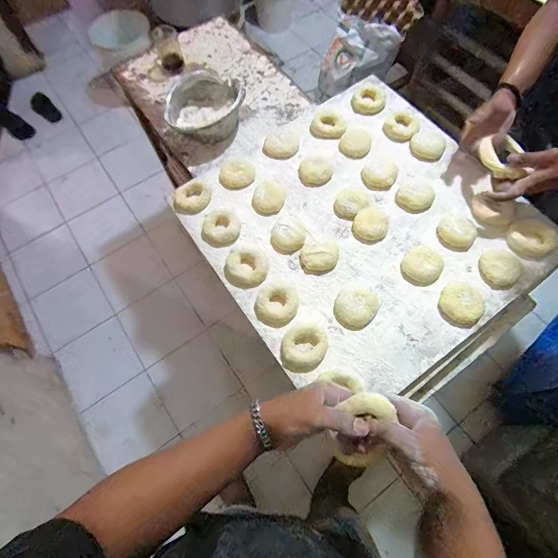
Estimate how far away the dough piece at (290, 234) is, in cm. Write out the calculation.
Opposite edges: (270, 236), (306, 236)
Real size ≈ 6.8 cm
Size in the image = 306 - 270 = 36 px
Focal length ≈ 340 px
Depth = focal length * real size / size in the image = 340 * 6.8 / 36 = 64.2 cm
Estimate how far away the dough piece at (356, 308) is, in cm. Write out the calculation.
Opposite edges: (333, 307), (379, 307)
Real size ≈ 7.9 cm
Size in the image = 379 - 333 = 46 px
Depth = focal length * real size / size in the image = 340 * 7.9 / 46 = 58.4 cm
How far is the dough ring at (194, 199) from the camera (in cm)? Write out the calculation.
Opposite edges: (172, 197), (211, 197)
Real size ≈ 7.9 cm
Size in the image = 211 - 172 = 39 px
Depth = focal length * real size / size in the image = 340 * 7.9 / 39 = 68.9 cm
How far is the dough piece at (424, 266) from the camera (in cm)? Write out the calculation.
Opposite edges: (403, 257), (439, 277)
Real size ≈ 7.3 cm
Size in the image = sqrt((439 - 403)^2 + (277 - 257)^2) = 41 px
Depth = focal length * real size / size in the image = 340 * 7.3 / 41 = 60.5 cm
